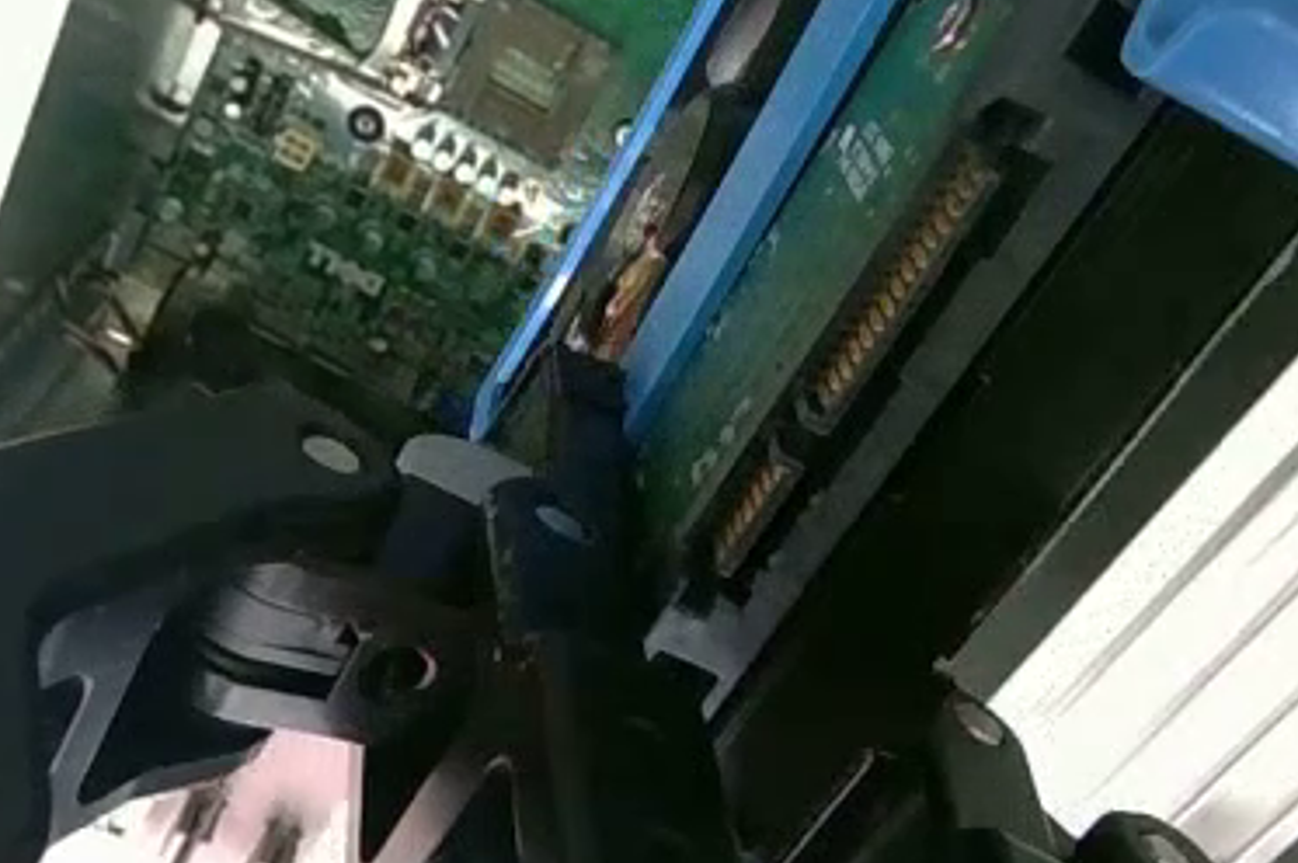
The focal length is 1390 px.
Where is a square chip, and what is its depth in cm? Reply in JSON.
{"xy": [534, 71], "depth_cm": 41.6}
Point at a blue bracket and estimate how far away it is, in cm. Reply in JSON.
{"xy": [1261, 29], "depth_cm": 9.3}
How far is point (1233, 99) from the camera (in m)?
0.096
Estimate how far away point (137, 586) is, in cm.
9.1
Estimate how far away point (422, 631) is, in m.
0.114
